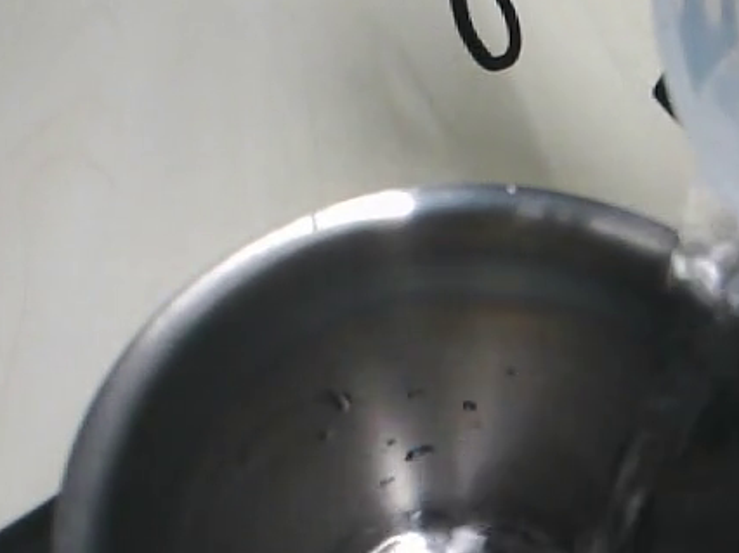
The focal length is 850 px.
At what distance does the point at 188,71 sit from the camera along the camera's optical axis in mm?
292

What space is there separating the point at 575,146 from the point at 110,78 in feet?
0.502

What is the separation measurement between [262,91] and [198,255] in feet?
0.254

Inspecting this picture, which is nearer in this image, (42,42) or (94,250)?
(94,250)

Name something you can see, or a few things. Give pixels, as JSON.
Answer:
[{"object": "cup", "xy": [314, 394]}]

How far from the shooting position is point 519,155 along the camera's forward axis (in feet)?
0.866

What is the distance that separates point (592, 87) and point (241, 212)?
0.131 m

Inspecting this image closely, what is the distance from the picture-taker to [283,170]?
10.10 inches

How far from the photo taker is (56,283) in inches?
8.84

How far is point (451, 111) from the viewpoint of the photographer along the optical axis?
0.279 meters

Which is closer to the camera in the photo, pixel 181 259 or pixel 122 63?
pixel 181 259

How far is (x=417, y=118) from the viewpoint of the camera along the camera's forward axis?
10.88 inches

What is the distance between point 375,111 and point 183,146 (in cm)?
6.2

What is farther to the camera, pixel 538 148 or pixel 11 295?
pixel 538 148

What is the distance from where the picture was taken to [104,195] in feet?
0.814

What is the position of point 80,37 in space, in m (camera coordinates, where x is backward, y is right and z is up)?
(-0.305, -0.099, 0.083)

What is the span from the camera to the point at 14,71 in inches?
11.37

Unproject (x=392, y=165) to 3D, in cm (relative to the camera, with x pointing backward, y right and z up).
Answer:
(-25.9, 0.7, 3.4)
